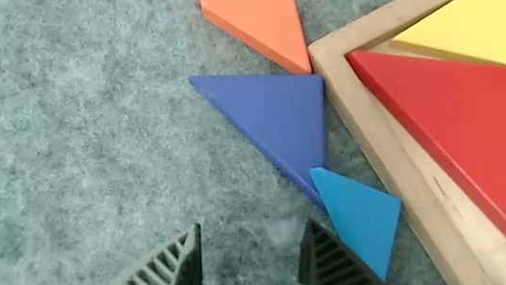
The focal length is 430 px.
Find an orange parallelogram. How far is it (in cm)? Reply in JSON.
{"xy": [254, 8], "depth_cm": 15.8}
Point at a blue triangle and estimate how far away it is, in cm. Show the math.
Pixel: (359, 214)
Opposite edges: (318, 167), (393, 242)
Size in pixels = √((393 - 318)² + (242 - 167)²) = 106 px
Physical size ≈ 3.4 cm
Depth = focal length · physical size / size in pixels = 430 · 3.4 / 106 = 13.8 cm
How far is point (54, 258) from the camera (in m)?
0.146
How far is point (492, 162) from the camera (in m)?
0.142
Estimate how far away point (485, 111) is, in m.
0.146
